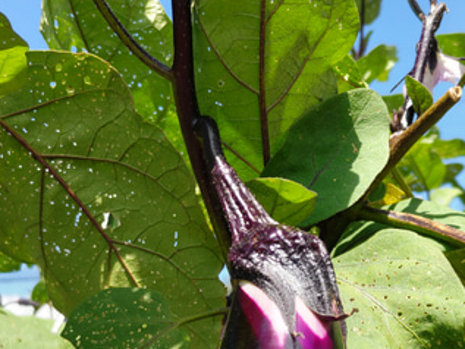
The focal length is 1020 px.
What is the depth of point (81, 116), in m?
0.418
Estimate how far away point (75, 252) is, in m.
0.445
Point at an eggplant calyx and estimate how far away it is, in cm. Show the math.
Location: (270, 244)
Opposite edges: (194, 125), (343, 329)
Size in the image = sqrt((343 - 194)**2 + (329 - 125)**2) = 253 px
True size ~ 8.0 cm
Depth = focal length * true size / size in the image = 1020 * 8.0 / 253 = 32.3 cm
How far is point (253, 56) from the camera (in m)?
0.391
